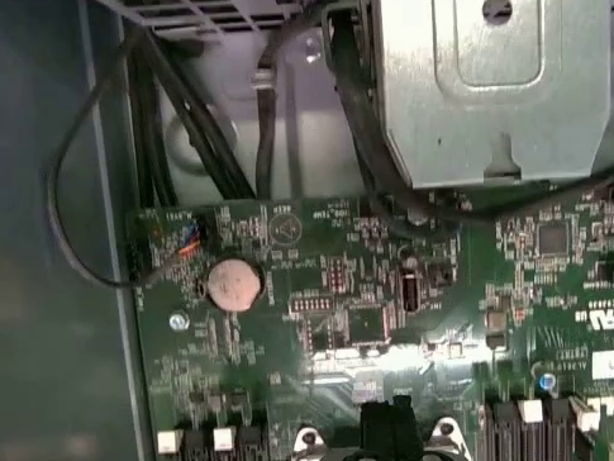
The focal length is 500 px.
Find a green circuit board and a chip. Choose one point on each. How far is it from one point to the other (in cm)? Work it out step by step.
Green circuit board: pixel (453, 322), depth ≈ 19.7 cm
Chip: pixel (552, 242), depth ≈ 19.4 cm
Offset across the image ≈ 4.9 cm
Depth offset = 19.7 - 19.4 = 0.3 cm
Straight-line distance = sqrt(offset across the image^2 + depth offset^2) = sqrt(4.9^2 + 0.3^2) = 4.9 cm
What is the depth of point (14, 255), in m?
0.131
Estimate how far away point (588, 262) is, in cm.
19.5
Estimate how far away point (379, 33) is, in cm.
10.6
